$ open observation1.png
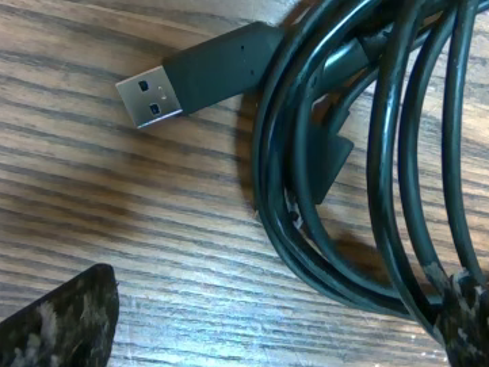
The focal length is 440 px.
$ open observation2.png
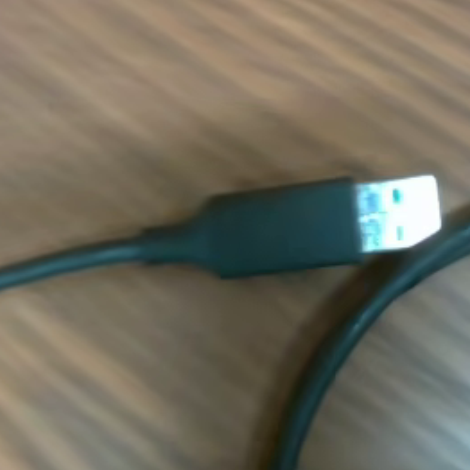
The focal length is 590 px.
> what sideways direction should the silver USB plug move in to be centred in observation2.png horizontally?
left
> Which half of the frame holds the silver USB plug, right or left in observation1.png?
left
